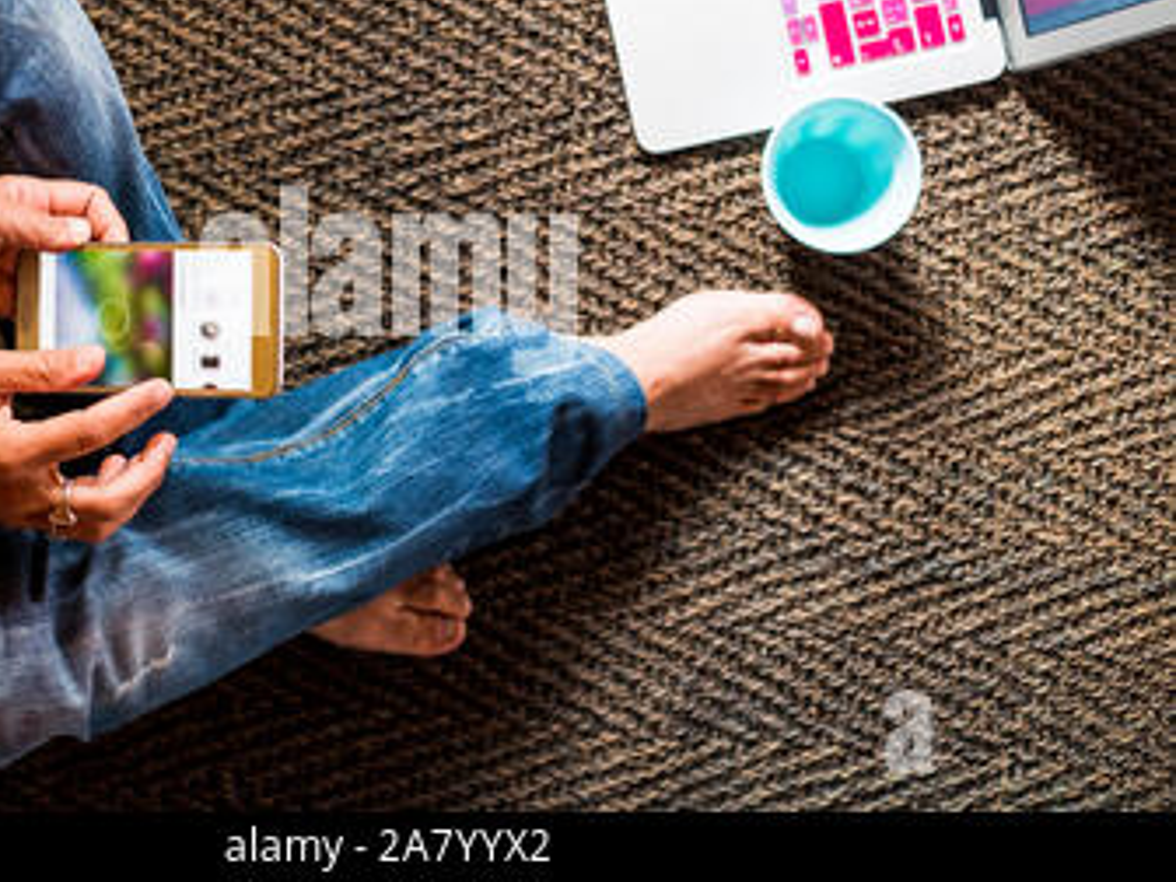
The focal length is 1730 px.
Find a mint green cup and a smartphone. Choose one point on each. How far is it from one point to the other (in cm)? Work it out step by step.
Mint green cup: at (841, 176), depth ≈ 101.7 cm
Smartphone: at (162, 313), depth ≈ 86.5 cm
Gap across the image ≈ 38.7 cm
Depth gap = 101.7 − 86.5 = 15.2 cm
Distance = √(gap across the image² + depth gap²) = √(38.7² + 15.2²) = 41.6 cm
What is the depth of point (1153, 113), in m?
1.037
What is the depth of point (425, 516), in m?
0.939
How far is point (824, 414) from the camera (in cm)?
104.8
